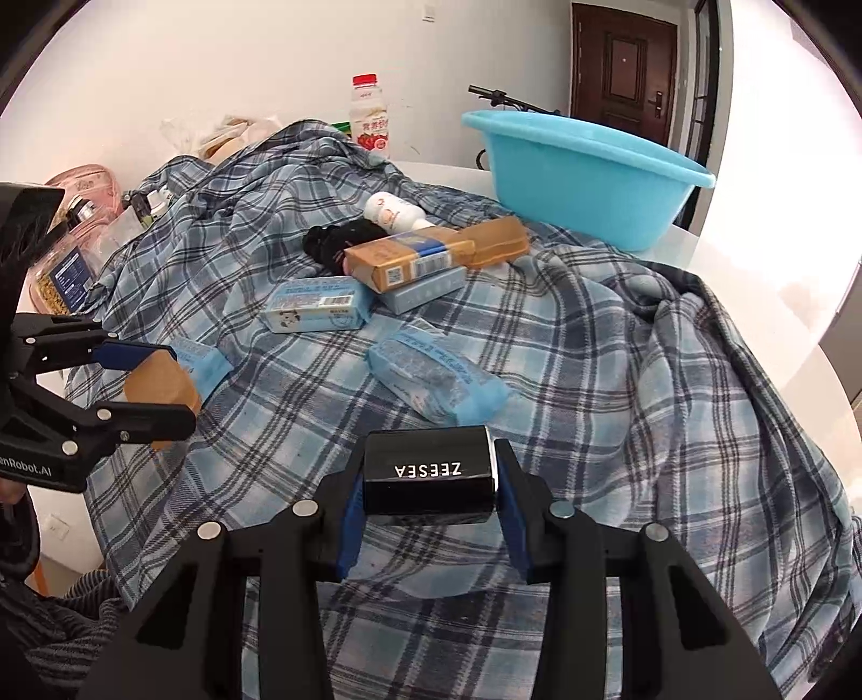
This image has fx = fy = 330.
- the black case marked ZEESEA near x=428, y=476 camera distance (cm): 9.3
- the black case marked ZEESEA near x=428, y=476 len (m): 0.041
